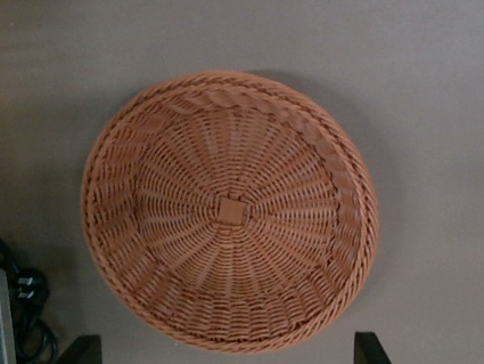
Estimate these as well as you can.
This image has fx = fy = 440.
**Question:** The bumpy wicker basket at 231,224 width? Report lengths in cm. Tell me briefly.
**Answer:** The bumpy wicker basket at 231,224: about 28.6 centimeters.

**Question:** Quick one: depth of the bumpy wicker basket at 231,224? Report lengths in cm. Tell me briefly.
**Answer:** I'd estimate 47.2 centimeters.

